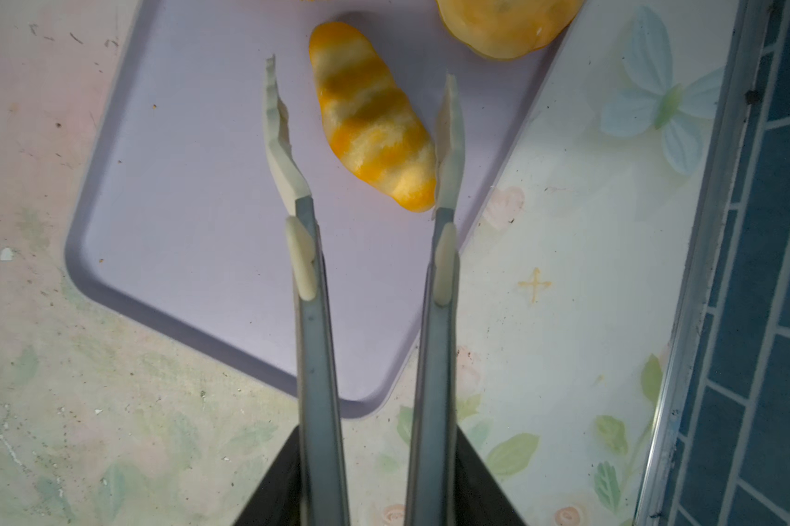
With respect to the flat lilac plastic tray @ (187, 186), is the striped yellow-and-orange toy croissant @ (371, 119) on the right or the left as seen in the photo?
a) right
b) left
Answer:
a
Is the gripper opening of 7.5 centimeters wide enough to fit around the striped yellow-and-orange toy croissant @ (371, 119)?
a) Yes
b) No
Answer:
a
